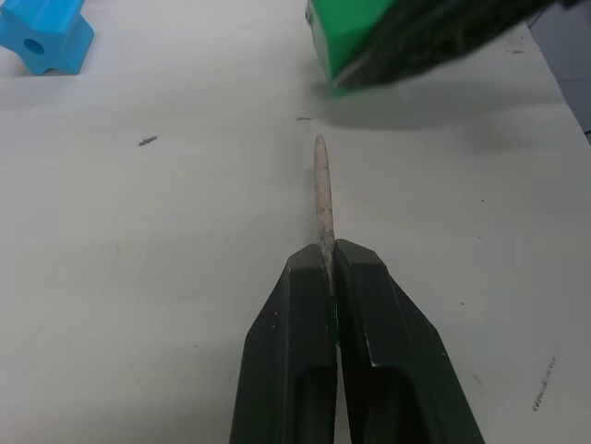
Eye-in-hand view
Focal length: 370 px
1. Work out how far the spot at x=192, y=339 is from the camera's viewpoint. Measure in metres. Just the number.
0.104
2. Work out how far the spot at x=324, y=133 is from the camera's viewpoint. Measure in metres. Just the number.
0.137
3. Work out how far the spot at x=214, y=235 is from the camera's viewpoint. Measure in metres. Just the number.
0.119
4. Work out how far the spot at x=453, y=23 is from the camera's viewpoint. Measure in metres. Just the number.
0.095
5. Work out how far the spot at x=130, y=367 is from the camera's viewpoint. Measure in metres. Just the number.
0.102
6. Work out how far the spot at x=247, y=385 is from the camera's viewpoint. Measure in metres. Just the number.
0.059
